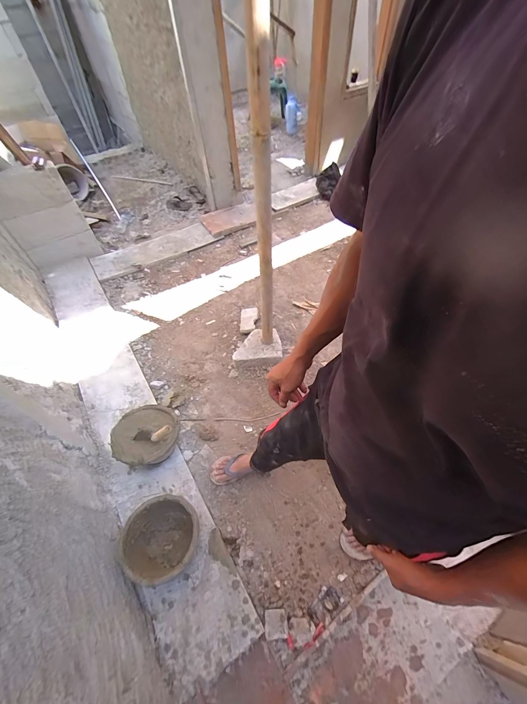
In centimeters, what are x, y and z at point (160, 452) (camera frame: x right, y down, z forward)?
(-40.2, 39.6, 112.3)

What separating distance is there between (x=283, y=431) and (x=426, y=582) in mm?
387

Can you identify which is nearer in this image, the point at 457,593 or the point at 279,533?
the point at 457,593

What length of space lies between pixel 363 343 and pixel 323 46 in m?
2.541

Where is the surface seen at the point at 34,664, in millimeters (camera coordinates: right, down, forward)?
(-426, 584, 528)

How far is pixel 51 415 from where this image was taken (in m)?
1.087

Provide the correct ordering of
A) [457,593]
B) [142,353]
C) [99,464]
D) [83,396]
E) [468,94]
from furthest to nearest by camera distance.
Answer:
[142,353] > [83,396] > [99,464] > [457,593] > [468,94]

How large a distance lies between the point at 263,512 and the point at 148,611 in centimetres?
49.0

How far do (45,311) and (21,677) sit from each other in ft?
5.616

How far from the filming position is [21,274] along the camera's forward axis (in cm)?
170.7

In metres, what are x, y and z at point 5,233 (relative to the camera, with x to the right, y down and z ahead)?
(-1.608, -0.728, 1.886)

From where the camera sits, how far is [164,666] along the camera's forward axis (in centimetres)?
88.0

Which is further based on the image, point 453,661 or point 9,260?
point 9,260

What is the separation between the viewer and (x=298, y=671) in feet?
2.818

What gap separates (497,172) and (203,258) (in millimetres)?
2239

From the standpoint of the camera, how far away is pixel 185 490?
1.182 meters

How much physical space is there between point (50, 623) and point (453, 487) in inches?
33.56

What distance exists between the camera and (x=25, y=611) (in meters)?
0.569

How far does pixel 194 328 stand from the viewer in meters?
1.786

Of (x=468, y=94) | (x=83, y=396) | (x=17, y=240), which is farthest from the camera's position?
(x=17, y=240)

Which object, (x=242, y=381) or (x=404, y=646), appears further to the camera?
(x=242, y=381)

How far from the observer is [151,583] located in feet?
2.874

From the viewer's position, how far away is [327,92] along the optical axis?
214.5cm
